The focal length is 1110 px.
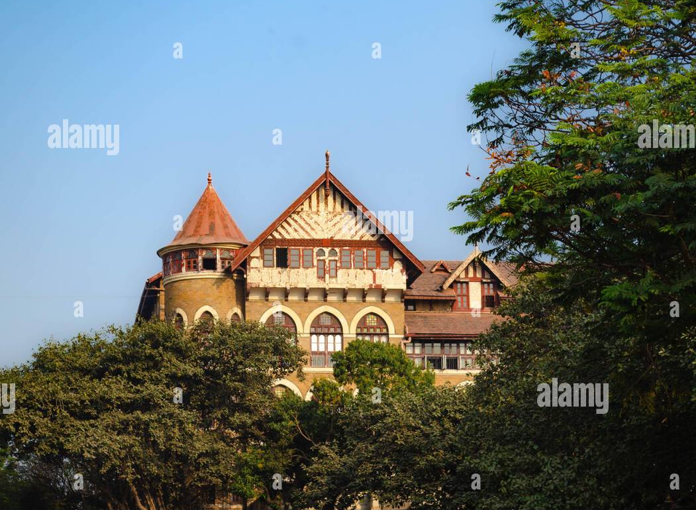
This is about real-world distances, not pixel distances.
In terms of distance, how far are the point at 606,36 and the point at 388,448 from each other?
19.1 meters

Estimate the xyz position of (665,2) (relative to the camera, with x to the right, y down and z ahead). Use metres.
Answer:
(6.13, -4.87, 21.20)

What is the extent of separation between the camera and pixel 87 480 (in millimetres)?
43631

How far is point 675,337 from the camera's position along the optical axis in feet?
54.7

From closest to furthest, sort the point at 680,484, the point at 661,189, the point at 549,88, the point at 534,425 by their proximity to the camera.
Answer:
1. the point at 661,189
2. the point at 549,88
3. the point at 680,484
4. the point at 534,425

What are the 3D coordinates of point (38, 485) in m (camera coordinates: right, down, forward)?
(-12.13, 9.02, 43.78)

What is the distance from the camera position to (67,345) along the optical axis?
45.9 m

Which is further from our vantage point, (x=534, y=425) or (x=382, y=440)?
(x=382, y=440)

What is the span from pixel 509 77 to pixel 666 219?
561 cm

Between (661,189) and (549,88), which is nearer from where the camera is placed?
(661,189)

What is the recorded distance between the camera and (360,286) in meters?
58.4

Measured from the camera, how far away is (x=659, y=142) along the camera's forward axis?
16.6m

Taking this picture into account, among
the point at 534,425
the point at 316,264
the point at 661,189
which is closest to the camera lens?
the point at 661,189

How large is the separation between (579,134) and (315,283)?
40685 millimetres

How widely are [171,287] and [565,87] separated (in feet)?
139

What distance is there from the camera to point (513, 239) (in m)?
17.5

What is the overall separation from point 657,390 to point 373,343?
100ft

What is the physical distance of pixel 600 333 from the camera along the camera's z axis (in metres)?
19.4

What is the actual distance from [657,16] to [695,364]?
7.11m

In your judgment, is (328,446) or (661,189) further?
(328,446)

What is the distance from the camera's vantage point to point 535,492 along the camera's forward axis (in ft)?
91.7

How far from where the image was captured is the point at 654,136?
16.7 metres

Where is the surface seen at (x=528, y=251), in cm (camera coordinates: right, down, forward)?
(307, -6, 1880)
